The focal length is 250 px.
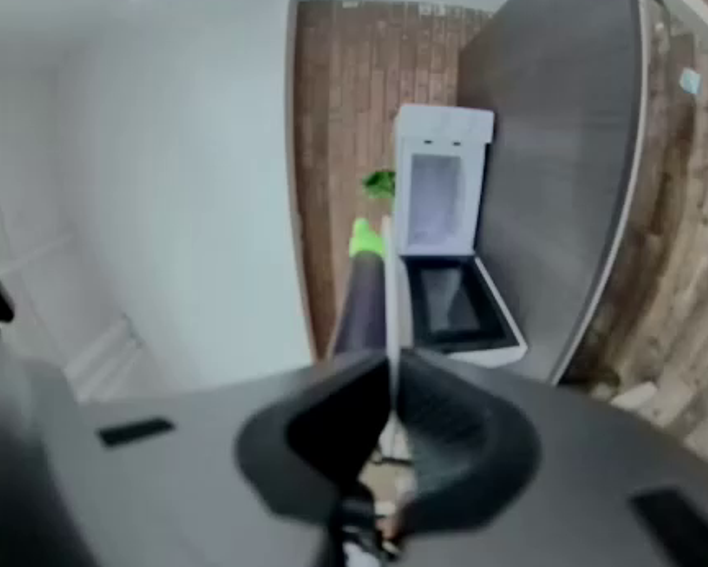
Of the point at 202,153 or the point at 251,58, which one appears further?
the point at 202,153

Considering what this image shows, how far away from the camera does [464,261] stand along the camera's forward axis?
0.649m

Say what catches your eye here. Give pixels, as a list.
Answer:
- eggplant (359, 297)

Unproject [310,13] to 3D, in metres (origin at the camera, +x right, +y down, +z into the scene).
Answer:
(-0.218, -1.006, 0.609)

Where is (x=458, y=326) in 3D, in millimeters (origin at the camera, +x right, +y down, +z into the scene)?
(214, 96, 491)

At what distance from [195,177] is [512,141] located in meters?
1.138

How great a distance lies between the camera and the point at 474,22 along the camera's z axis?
0.533 metres

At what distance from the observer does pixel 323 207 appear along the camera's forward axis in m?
1.031

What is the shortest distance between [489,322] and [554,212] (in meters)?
0.266

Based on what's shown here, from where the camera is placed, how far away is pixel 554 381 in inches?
14.55

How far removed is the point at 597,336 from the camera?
844 millimetres

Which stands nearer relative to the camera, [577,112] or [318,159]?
[577,112]

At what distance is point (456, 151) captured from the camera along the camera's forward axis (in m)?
0.535

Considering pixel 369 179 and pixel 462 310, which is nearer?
pixel 462 310

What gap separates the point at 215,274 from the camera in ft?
3.756

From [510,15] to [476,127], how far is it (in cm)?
29.1

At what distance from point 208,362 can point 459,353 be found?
1634 millimetres

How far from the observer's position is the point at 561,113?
0.247 meters
